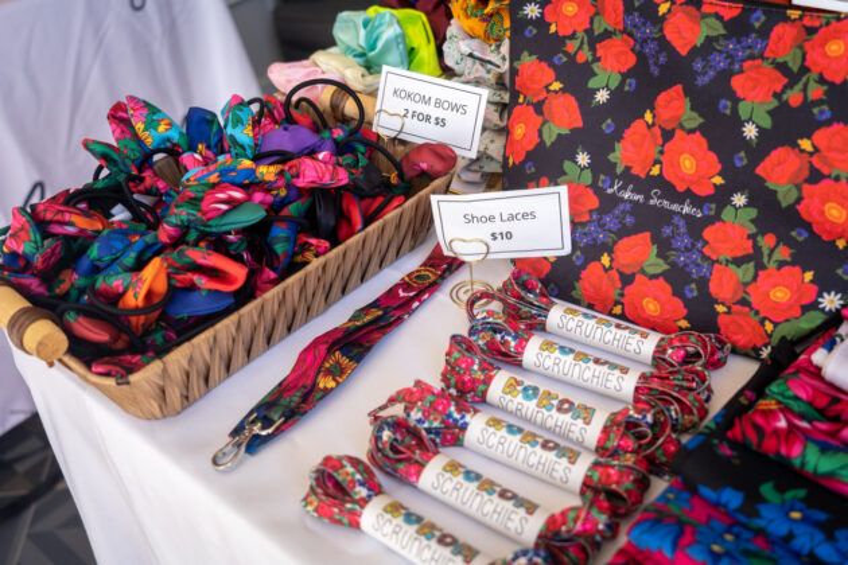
<question>What distance separates the yellow scrunchie at (415, 39) from the teal scrunchie at (372, 39)?
a) 0.025 m
b) 0.044 m</question>
<answer>b)</answer>
<question>What distance separates the woven basket at (267, 315) from the lanyard clip at (241, 443)?
a) 0.186 m
b) 0.102 m
c) 0.031 m
d) 0.056 m</question>
<answer>b)</answer>
<question>What distance separates the spot at pixel (361, 27) from the spot at pixel (812, 136)?
a) 0.338 m
b) 0.498 m</question>
<answer>b)</answer>
